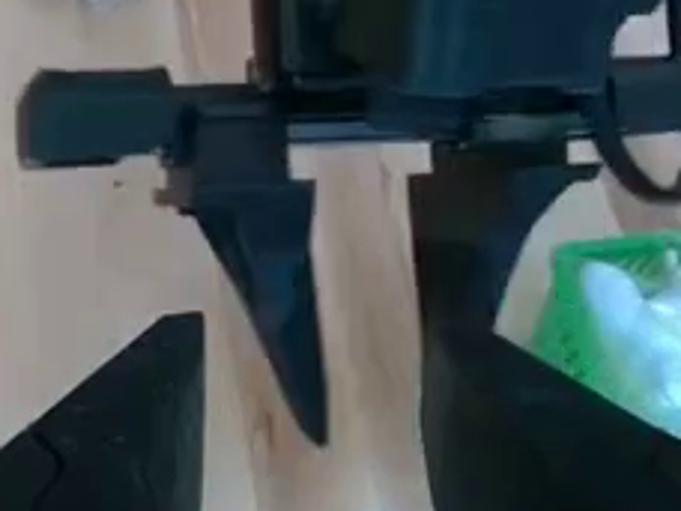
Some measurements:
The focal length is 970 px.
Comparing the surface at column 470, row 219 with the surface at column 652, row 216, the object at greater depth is the surface at column 652, row 216.
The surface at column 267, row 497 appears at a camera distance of 13.7in.
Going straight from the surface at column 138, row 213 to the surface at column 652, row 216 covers 8.7in.
